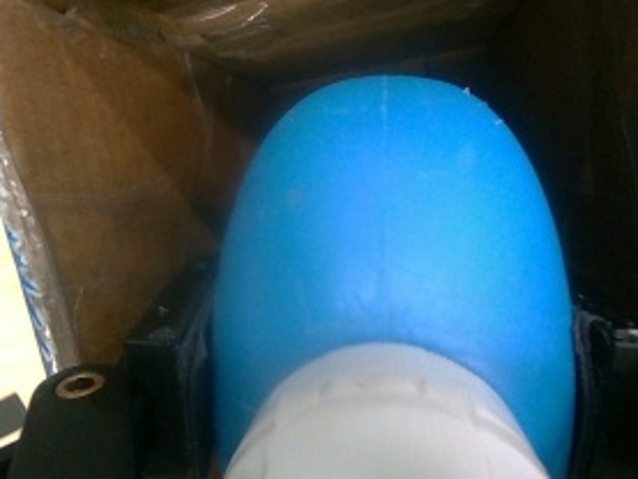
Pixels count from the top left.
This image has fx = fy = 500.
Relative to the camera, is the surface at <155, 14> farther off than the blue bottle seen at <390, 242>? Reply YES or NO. YES
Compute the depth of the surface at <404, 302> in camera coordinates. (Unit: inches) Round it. 3 inches
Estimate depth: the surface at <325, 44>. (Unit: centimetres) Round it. 16 centimetres
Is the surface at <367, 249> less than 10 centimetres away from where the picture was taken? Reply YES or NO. YES
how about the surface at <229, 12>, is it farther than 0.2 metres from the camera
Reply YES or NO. NO
